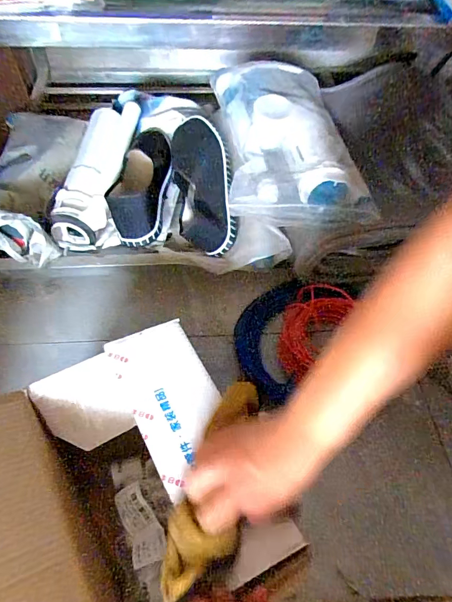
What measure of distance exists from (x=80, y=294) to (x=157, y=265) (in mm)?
156

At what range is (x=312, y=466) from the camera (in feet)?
1.106

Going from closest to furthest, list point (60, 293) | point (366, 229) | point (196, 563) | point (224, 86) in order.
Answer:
1. point (196, 563)
2. point (366, 229)
3. point (60, 293)
4. point (224, 86)

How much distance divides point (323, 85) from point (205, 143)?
0.391 m

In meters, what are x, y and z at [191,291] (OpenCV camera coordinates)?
(-0.061, -0.015, 0.704)

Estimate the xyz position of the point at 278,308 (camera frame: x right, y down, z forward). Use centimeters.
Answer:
(8.9, 1.4, 67.8)

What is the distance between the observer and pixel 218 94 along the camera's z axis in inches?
31.69

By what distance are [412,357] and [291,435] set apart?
0.120 metres

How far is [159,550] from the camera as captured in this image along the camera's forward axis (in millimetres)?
422

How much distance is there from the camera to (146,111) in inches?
32.76

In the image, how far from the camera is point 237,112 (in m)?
0.729

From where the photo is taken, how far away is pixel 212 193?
0.701m

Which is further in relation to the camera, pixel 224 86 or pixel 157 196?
pixel 224 86

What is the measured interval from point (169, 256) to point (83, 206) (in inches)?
6.49

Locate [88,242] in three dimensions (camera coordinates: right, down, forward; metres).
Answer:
(-0.238, -0.100, 0.688)

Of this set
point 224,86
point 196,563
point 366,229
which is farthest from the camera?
point 224,86

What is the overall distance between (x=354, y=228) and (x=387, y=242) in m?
0.061

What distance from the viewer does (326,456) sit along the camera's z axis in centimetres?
33.4

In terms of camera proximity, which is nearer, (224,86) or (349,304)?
(349,304)

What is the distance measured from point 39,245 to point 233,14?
0.464 metres

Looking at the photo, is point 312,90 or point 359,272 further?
point 312,90

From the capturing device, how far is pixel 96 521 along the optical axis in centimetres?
42.6

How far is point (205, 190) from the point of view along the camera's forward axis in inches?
27.67
